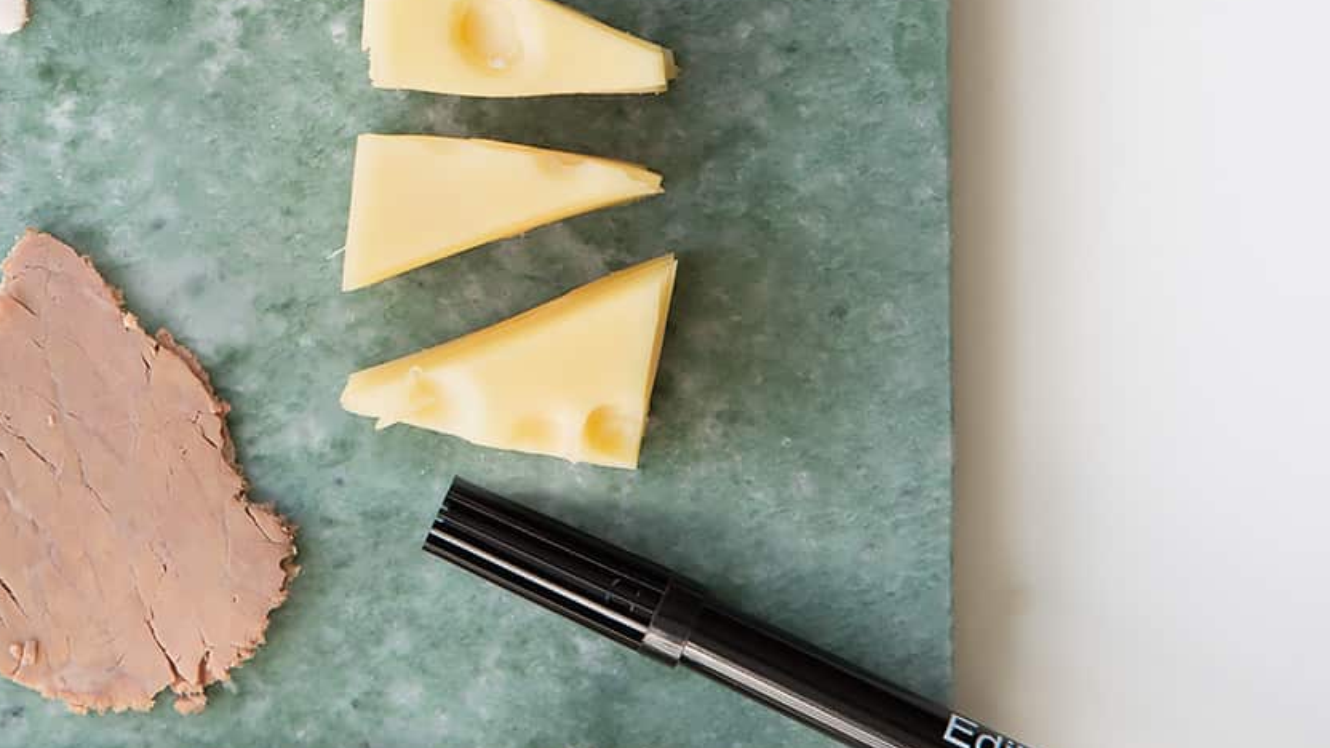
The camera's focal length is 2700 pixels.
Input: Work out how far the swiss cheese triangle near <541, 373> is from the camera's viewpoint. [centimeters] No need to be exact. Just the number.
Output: 33
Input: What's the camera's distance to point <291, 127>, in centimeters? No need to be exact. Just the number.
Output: 35
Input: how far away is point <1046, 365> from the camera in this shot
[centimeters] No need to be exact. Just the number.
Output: 35
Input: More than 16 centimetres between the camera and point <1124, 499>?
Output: Yes.
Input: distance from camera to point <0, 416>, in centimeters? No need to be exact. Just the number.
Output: 35
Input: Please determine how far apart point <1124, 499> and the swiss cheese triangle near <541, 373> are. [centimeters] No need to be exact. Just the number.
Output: 8
